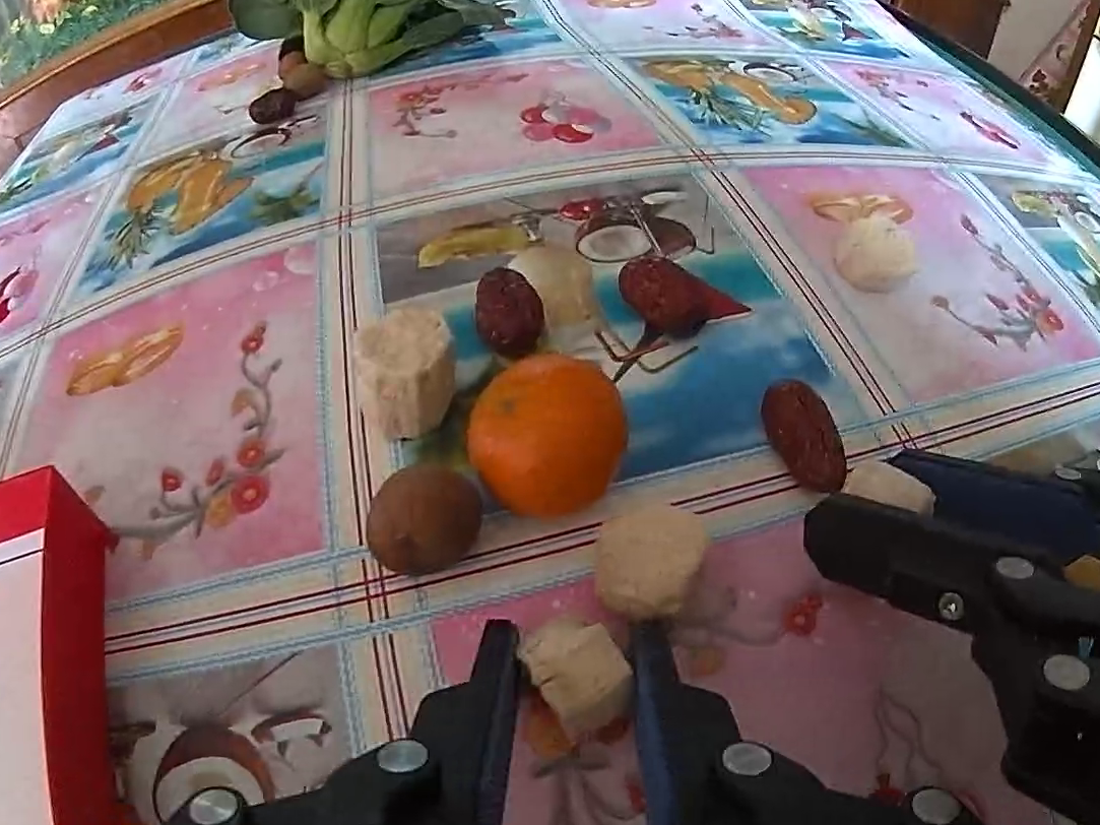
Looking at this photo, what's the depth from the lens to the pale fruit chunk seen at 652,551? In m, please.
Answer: Looking through the camera, the pale fruit chunk seen at 652,551 is about 0.118 meters away.
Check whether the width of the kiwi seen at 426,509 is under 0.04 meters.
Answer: Yes
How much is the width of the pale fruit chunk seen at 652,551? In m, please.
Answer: The pale fruit chunk seen at 652,551 is roughly 0.020 meters across.
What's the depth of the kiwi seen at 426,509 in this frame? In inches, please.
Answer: Seen from the camera, the kiwi seen at 426,509 lies at a depth of 4.7 inches.
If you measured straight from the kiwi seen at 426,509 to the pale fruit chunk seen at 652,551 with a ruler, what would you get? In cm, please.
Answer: The real-world distance between the kiwi seen at 426,509 and the pale fruit chunk seen at 652,551 is approximately 4.4 centimeters.
